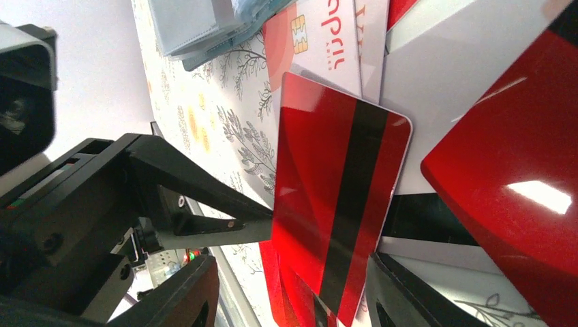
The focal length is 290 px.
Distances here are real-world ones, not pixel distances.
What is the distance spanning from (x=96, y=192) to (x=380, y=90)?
0.400 feet

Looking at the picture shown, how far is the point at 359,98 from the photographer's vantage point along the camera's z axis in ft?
0.249

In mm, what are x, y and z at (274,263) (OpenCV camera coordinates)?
(-9, 55, 166)

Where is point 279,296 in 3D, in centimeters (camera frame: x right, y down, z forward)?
(-0.6, 7.8, 17.4)

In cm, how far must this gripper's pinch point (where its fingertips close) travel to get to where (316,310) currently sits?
5.0

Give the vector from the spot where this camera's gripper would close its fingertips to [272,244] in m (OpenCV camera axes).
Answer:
(-0.012, 0.009, 0.064)

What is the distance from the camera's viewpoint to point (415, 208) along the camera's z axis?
0.071 metres

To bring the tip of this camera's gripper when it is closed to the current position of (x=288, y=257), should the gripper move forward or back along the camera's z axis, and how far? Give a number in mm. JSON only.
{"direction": "forward", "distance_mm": 43}

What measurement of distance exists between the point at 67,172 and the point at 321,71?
0.112 m

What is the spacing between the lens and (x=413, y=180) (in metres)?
0.069

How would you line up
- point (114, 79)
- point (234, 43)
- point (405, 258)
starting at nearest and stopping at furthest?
point (405, 258) < point (234, 43) < point (114, 79)

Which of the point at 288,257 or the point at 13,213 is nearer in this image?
the point at 13,213

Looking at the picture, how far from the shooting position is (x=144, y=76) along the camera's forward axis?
0.613 metres

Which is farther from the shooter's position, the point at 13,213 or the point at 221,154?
the point at 221,154

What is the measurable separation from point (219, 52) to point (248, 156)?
5.5 cm

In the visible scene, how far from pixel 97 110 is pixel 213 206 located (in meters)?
0.599

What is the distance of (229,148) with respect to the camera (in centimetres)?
19.0

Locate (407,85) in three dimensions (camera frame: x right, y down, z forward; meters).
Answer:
(0.025, -0.017, 0.063)

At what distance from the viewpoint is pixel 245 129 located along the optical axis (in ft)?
0.510

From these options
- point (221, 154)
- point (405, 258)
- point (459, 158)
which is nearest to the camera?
point (459, 158)

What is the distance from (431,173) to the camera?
2.47 inches

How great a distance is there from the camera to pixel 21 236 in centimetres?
9.7

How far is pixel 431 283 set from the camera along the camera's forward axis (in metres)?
0.073

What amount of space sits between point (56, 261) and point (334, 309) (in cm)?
10.8

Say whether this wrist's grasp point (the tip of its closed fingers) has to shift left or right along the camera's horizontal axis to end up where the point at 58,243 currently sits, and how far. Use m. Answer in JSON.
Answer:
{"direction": "left", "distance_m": 0.090}

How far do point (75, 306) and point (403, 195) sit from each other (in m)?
0.140

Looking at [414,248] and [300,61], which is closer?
[414,248]
